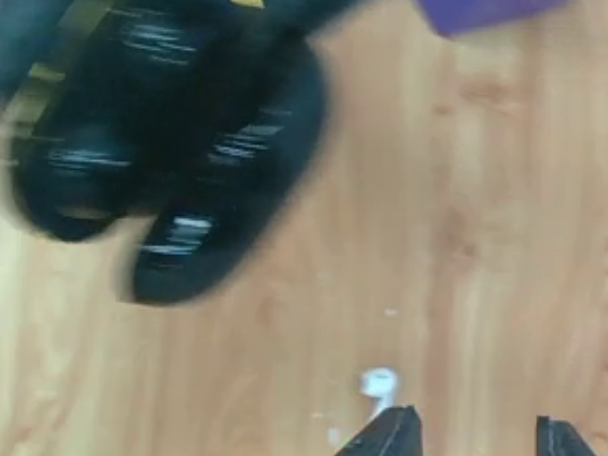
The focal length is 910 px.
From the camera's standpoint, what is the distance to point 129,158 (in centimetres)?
15.3

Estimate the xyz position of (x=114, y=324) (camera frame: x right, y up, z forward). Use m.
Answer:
(-0.082, -0.045, 0.435)

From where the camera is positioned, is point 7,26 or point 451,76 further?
point 451,76

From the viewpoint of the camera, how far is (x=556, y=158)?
20.43 inches

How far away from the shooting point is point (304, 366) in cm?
45.4

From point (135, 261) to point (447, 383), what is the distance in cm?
34.1

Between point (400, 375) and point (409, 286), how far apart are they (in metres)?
0.047

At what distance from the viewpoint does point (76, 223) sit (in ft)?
0.516

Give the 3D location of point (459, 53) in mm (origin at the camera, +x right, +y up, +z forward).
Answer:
(89, 98, 514)

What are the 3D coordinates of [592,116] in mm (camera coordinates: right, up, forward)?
(173, 68, 532)

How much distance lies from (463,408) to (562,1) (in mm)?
250

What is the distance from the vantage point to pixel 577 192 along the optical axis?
20.39 inches

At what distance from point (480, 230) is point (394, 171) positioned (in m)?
0.058

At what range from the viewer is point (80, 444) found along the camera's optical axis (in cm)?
42.1

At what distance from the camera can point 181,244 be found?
0.153m

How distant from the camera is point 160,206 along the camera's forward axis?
0.505ft

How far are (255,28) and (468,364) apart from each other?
0.351m

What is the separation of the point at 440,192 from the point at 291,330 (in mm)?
113

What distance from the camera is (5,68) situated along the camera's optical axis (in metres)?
0.162
